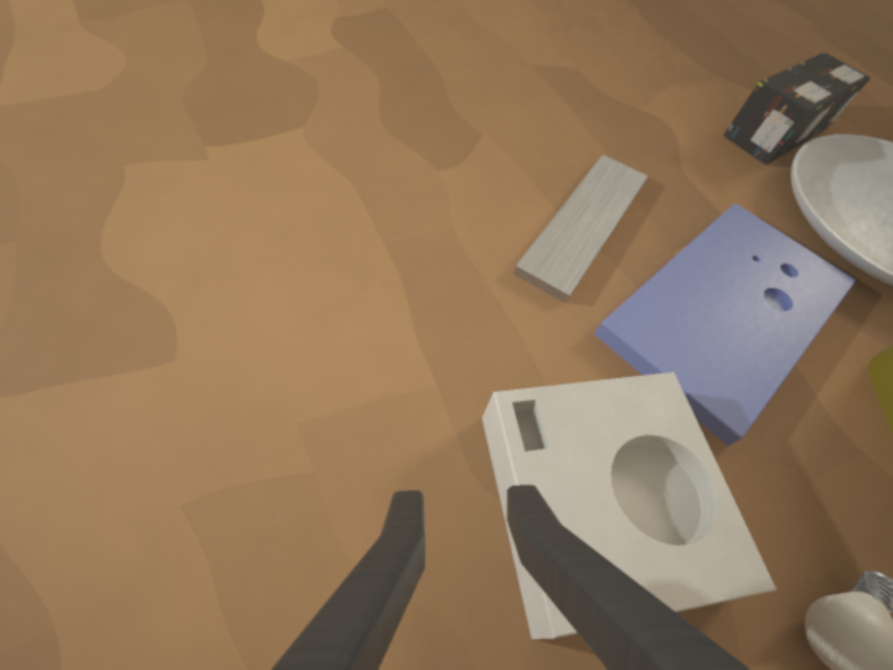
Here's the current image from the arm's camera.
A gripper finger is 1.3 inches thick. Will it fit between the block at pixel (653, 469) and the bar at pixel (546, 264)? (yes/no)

yes

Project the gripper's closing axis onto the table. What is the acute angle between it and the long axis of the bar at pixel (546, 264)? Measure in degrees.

roughly 54 degrees

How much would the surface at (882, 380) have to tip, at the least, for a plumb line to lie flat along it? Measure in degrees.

roughly 0 degrees

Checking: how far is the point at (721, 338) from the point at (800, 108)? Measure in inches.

roughly 7.4 inches

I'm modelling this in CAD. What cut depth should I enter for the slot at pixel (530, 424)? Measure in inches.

roughly 0.4 inches

